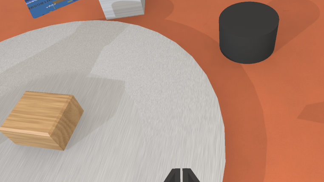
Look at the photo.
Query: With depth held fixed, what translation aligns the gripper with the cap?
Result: right: 2.0 in, then up: 2.3 in
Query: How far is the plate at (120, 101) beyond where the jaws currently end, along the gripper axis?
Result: roughly 3.6 in
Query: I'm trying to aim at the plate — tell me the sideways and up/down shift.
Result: left: 1.8 in, then up: 0.2 in
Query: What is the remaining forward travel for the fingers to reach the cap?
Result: roughly 3.9 in
